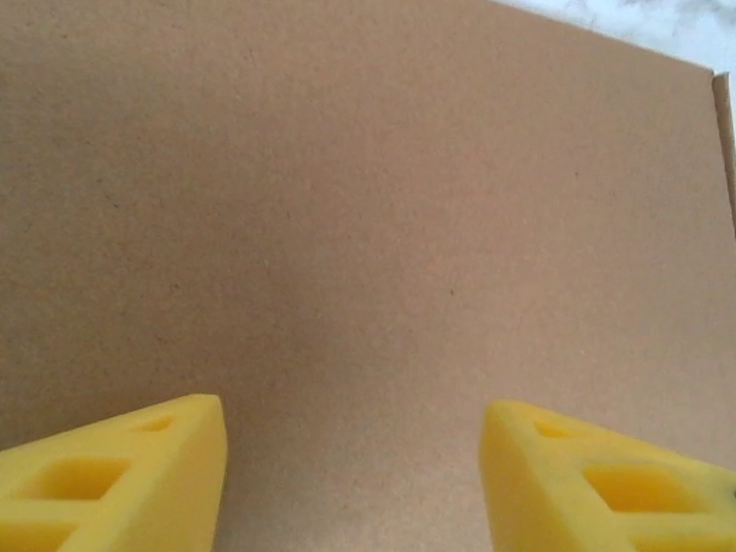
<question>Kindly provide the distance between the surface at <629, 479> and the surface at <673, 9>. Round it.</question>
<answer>approx. 32 cm</answer>
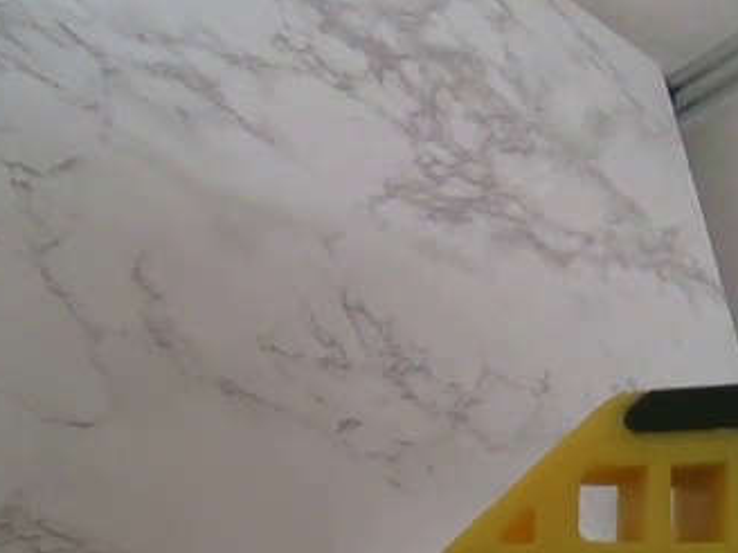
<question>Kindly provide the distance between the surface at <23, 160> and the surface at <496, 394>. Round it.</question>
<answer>approx. 25 cm</answer>
